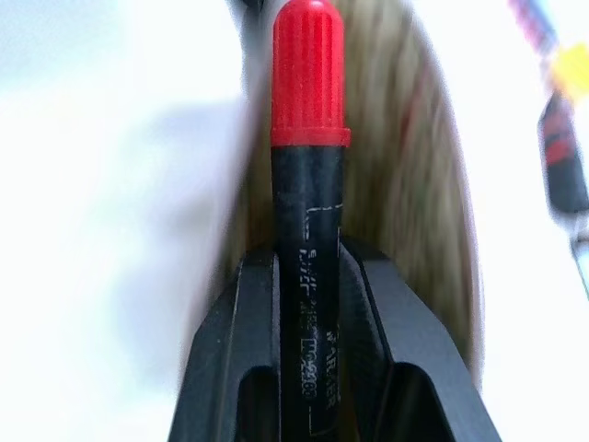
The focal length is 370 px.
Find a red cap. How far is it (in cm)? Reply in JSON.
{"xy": [307, 62], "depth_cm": 8.5}
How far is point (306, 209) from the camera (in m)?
0.09
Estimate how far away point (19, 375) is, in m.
0.13
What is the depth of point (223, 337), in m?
0.06
